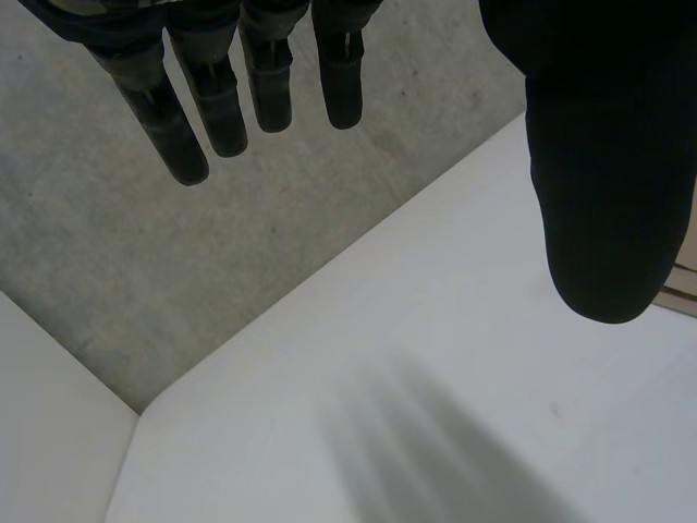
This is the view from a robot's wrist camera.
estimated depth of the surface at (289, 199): 27.5 inches
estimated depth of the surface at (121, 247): 24.8 inches
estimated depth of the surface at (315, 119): 26.9 inches
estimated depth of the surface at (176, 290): 26.5 inches
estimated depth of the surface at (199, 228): 26.0 inches
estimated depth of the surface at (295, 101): 26.2 inches
